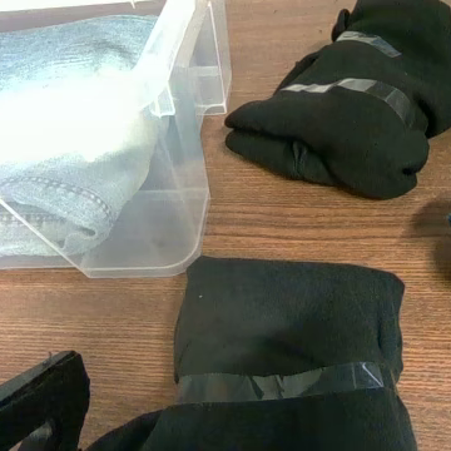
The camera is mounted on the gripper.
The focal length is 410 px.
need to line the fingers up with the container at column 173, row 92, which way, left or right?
left
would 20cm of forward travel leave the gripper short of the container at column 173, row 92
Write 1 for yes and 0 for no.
0
